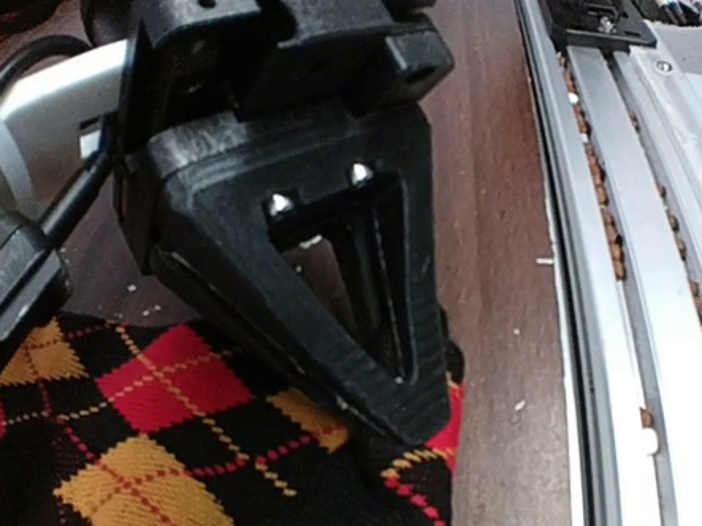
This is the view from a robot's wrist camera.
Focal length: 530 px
Can you tell how far the argyle sock at (141, 455) is from the camera? A rough figure will do. It's 13 centimeters away.
How far back from the lens is the spot at pixel (192, 503)? A rough figure will do. Around 12 centimeters.
Where along the depth axis is the bench at (496, 152), counting from the camera? A rough figure will do. Approximately 22 centimeters.
What depth would a depth sensor at the camera report for the spot at pixel (49, 327)? A rough figure will do. The camera is 16 centimeters from the spot at pixel (49, 327).
How much distance separates the camera from the spot at pixel (400, 444)? A rough figure will do. 12 centimeters from the camera.
Determine whether the spot at pixel (238, 518) or the spot at pixel (281, 35) is closer to the camera. the spot at pixel (281, 35)
Please report the distance between the lens and the spot at pixel (485, 32). A rough figure will do. Its depth is about 30 centimeters.
